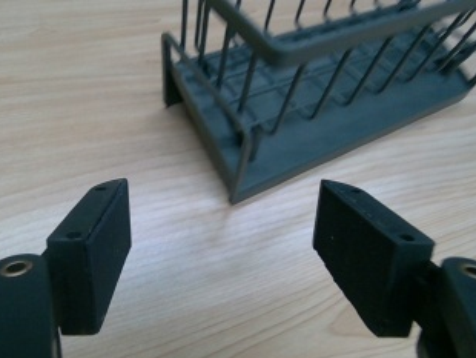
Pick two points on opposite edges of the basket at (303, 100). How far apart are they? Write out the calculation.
Real size ≈ 22.6 cm
Opposite edges: (165, 101), (455, 101)
Size in pixels = 455 − 165 = 290 px
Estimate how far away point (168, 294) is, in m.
0.172
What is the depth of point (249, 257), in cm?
18.6
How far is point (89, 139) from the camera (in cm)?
22.2
